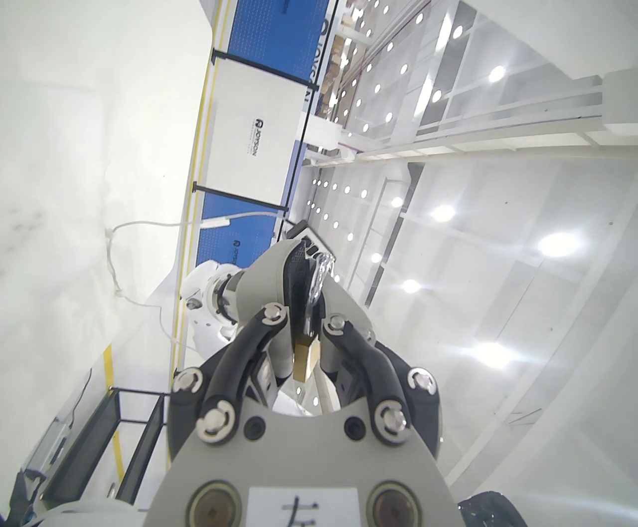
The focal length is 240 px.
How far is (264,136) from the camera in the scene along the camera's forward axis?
272.7 cm

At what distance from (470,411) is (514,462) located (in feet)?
4.370

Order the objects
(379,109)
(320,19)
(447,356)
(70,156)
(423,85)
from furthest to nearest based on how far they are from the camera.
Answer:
(379,109), (423,85), (447,356), (320,19), (70,156)

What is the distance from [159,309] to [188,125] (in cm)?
305.2

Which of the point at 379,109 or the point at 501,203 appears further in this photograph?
the point at 379,109

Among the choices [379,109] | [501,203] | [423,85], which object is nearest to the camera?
[501,203]

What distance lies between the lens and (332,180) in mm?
10707

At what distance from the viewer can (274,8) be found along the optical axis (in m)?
2.235

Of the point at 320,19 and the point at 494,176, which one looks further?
the point at 494,176

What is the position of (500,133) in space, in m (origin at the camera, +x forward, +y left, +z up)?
(5.341, -4.500, 3.066)

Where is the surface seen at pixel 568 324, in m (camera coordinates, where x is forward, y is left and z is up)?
(4.303, -5.093, -1.198)

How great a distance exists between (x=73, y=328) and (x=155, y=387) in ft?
12.516

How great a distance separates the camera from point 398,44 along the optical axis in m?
8.117

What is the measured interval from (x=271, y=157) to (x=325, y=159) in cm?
757.5

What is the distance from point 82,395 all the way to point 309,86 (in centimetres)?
343.0

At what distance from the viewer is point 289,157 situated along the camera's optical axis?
2.840 m

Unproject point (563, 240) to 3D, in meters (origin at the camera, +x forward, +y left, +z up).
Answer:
(4.521, -5.193, 0.467)

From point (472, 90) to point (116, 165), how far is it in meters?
9.042

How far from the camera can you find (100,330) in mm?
361

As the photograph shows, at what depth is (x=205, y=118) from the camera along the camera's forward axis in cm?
258.9

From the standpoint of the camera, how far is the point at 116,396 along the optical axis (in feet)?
6.096

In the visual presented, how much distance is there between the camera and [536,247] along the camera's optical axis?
497.2cm
